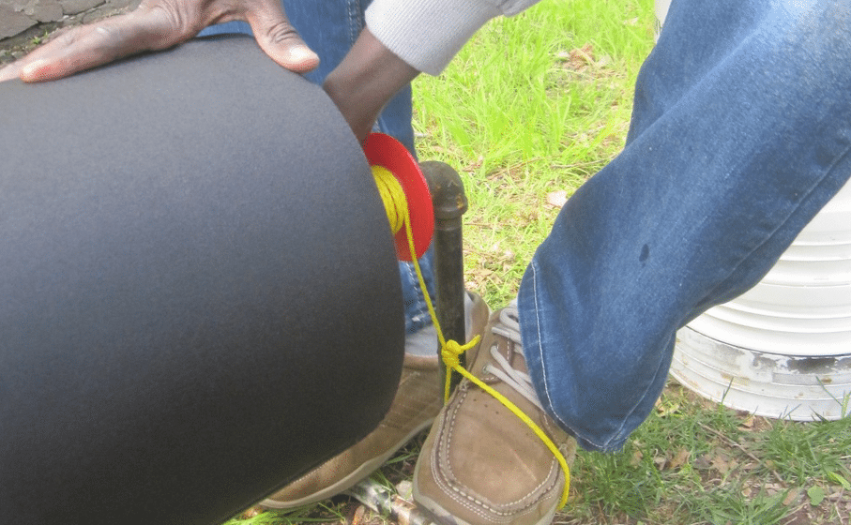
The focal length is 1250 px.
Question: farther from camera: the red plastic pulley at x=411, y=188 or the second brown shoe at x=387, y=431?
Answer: The second brown shoe.

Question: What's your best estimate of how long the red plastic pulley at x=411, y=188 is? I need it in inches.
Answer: 3.2 inches.

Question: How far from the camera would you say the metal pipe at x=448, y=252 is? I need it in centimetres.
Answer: 91.1 centimetres.

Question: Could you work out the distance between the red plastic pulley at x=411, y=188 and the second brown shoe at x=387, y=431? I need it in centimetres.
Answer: 27.1 centimetres.

